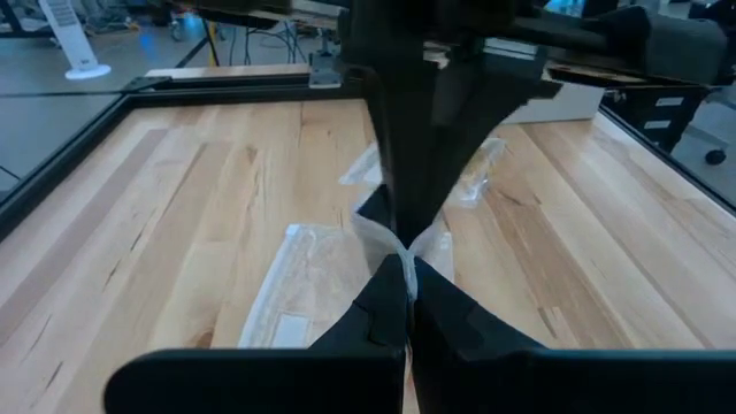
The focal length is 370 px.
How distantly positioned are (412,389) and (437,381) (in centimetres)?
19.5

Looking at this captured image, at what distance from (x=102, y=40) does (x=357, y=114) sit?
4204mm

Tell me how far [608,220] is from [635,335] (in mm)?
135

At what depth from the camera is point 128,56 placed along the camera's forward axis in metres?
3.183

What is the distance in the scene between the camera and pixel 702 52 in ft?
0.407

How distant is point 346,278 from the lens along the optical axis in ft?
1.038

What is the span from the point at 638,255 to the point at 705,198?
144 mm

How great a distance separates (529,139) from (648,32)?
0.399 meters

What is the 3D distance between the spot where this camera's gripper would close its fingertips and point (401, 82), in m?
0.062

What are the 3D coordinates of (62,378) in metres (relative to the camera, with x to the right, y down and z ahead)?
(-0.210, 0.115, 0.251)

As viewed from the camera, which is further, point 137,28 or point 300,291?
point 137,28

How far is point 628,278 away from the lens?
12.30 inches

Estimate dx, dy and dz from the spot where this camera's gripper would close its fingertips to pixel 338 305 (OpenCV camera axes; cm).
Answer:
(-3.6, 5.6, 18.7)

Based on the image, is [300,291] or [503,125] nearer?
[300,291]

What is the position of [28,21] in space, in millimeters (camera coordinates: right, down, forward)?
(-2976, -1643, 3211)

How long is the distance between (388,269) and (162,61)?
3.672 meters

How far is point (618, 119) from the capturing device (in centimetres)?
54.0

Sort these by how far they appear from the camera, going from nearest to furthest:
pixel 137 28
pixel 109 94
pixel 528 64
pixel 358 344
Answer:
pixel 358 344
pixel 528 64
pixel 109 94
pixel 137 28

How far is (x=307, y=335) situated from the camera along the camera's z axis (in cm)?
27.5

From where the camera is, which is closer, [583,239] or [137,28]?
[583,239]

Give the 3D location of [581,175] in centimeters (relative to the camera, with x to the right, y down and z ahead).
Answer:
(24.5, -4.1, 43.1)

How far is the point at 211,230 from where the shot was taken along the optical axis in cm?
36.5

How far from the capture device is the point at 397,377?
3.5 centimetres

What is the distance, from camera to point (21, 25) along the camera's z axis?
10.556 ft

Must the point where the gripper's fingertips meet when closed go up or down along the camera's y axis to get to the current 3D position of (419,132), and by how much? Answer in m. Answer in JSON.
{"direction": "up", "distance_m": 0.047}

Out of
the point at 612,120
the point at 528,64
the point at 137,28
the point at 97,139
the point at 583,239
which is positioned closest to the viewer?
the point at 528,64

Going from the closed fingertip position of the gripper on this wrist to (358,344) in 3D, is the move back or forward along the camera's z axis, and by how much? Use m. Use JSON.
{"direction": "back", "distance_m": 0.051}
